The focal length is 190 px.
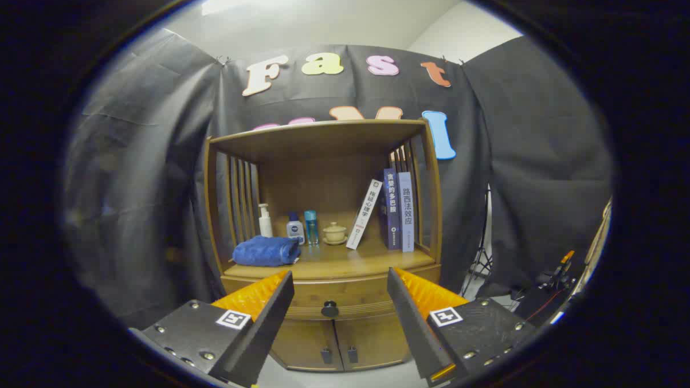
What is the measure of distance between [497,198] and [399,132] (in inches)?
36.74

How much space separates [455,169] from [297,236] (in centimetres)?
83.8

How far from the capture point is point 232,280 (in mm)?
347

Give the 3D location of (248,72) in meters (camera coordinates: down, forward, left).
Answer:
(-0.893, 0.819, 0.603)

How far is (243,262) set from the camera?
0.413 m

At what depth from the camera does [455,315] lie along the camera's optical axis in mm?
59

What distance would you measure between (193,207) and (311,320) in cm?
74.4

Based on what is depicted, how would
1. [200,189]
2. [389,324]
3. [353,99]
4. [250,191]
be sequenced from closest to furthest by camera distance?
[389,324] < [250,191] < [200,189] < [353,99]

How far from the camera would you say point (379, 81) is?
34.27 inches

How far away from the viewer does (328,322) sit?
358 mm

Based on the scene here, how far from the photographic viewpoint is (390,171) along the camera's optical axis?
530 mm

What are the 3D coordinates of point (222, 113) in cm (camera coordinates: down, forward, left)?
(-51.1, 76.3, 65.9)

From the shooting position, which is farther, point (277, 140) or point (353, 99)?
point (353, 99)

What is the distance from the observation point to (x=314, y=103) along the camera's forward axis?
815 millimetres

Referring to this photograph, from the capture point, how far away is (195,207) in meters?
0.660

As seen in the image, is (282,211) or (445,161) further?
(445,161)

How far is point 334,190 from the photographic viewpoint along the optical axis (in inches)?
28.88

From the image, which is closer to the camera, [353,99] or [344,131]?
[344,131]

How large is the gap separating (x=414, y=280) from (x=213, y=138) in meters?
0.516

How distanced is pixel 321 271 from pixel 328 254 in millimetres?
128

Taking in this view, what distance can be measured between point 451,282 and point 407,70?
160.6 centimetres

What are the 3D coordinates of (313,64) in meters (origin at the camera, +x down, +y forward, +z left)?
(-0.908, 0.865, 0.185)

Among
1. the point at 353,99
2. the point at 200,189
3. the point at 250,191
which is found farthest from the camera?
the point at 353,99
